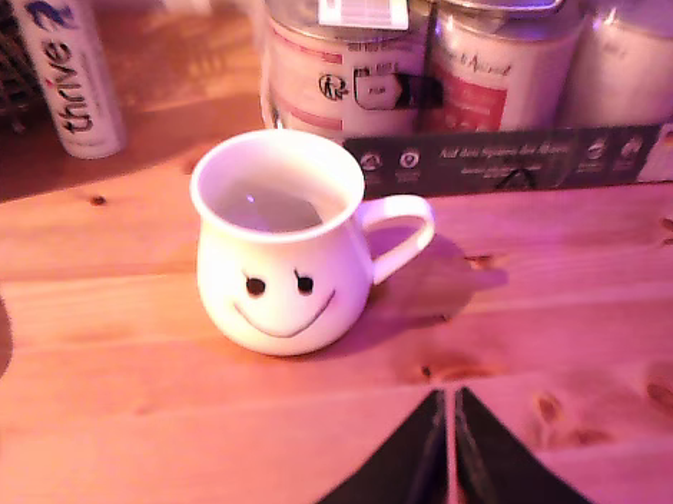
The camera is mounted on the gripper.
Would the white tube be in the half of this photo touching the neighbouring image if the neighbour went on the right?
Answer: no
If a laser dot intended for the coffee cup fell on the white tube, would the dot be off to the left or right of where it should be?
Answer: left
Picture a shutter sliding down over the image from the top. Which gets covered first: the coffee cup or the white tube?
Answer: the white tube
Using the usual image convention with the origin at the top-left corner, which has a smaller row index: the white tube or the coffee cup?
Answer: the white tube
